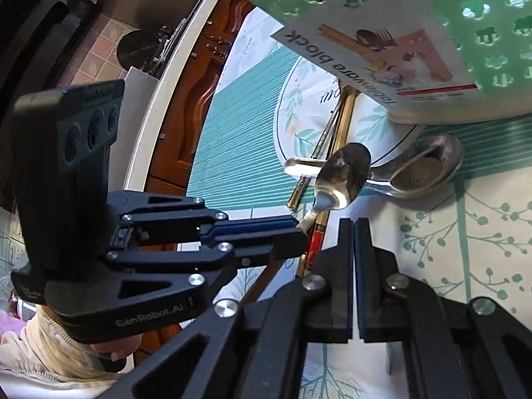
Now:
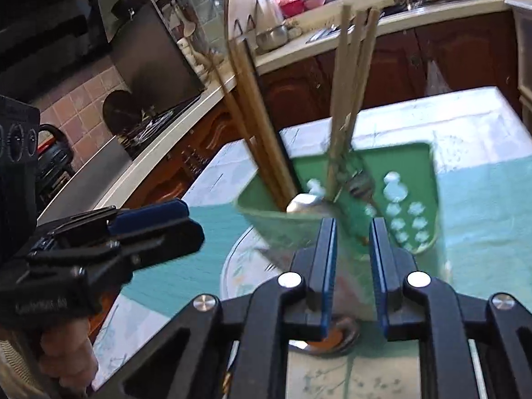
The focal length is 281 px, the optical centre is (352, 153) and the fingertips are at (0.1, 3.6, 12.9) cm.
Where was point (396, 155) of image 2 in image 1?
out of view
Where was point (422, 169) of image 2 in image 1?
out of view
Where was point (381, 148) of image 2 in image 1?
out of view
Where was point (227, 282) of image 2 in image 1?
[280, 137]
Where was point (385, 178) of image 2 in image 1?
out of view
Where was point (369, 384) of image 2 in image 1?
[495, 217]
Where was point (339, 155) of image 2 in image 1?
out of view
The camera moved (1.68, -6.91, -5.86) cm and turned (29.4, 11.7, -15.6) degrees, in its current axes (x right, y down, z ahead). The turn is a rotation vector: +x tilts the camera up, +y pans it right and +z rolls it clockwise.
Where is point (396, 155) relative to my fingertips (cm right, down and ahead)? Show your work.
In image 1: out of view, so can't triangulate
Estimated depth ≈ 18.2 cm
Right of the camera = (x − centre x) × depth ÷ focal length = (396 − 352) × 18.2 ÷ 281 = 2.8 cm
Down from the camera = (y − centre y) × depth ÷ focal length = (155 − 153) × 18.2 ÷ 281 = 0.1 cm
From the fingertips = (right, down, depth) − fingertips = (2.8, 0.1, 18.2) − (0.1, 3.6, 12.9) = (2.7, -3.5, 5.3) cm
Between the fingers? no
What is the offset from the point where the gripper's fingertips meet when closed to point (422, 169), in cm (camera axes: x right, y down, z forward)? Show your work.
In image 1: out of view, so can't triangulate
Estimated depth ≈ 17.8 cm
Right of the camera ≈ 4.6 cm
Down from the camera ≈ 1.0 cm
From the fingertips = (right, down, depth) − fingertips = (4.6, 1.0, 17.8) − (0.1, 3.6, 12.9) = (4.5, -2.6, 4.9) cm
Between the fingers? no
